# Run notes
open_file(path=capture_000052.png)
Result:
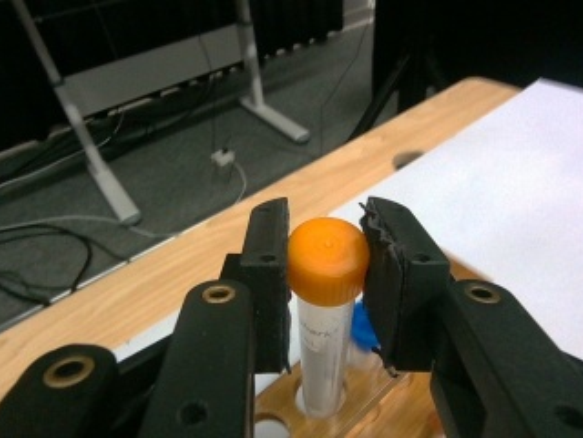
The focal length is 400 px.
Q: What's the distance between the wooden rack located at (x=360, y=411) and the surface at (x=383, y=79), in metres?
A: Roughly 1.50 m
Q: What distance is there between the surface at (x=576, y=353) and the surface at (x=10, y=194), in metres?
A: Roughly 1.85 m
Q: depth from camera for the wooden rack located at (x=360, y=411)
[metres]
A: Roughly 0.16 m
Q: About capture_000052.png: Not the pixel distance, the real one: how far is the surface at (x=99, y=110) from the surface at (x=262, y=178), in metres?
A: Roughly 0.67 m
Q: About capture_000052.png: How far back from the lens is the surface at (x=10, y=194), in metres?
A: Roughly 1.55 m
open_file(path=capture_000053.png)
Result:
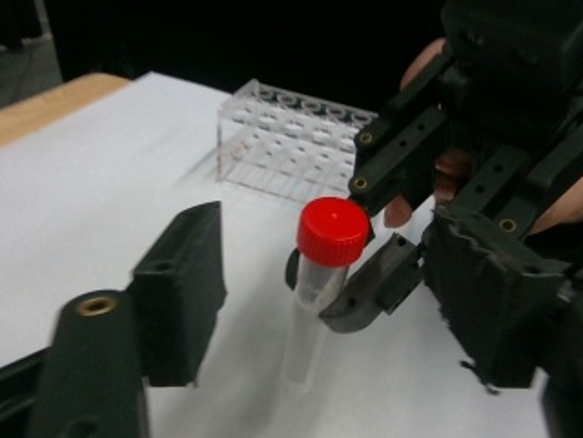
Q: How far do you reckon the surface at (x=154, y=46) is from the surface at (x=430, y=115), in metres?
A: Roughly 1.31 m
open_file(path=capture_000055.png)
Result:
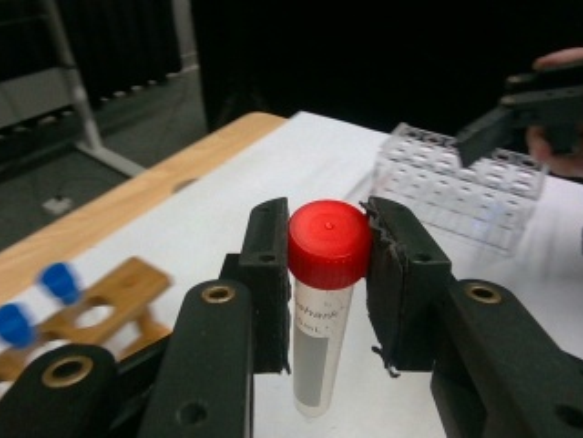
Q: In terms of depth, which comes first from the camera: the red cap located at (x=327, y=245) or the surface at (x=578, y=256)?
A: The red cap located at (x=327, y=245)
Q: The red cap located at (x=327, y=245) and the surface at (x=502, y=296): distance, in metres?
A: Roughly 0.04 m
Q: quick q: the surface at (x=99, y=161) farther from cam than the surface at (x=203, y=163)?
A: Yes
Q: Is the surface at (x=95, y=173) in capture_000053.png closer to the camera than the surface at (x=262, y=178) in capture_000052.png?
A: Yes
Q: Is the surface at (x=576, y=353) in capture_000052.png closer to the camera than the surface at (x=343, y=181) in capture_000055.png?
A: Yes
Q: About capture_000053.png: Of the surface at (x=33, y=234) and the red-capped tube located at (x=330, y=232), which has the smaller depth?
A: The red-capped tube located at (x=330, y=232)
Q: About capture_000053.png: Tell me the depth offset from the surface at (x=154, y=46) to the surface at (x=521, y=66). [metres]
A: Roughly -1.13 m
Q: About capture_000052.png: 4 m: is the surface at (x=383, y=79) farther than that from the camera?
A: No
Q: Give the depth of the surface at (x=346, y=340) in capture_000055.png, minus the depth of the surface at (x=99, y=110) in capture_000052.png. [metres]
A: -1.17 m
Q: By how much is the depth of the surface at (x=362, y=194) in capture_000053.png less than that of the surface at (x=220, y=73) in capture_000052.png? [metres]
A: 2.03 m
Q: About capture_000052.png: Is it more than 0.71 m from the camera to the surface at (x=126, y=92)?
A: Yes
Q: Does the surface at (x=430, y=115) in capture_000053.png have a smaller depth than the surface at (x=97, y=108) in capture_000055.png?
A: Yes
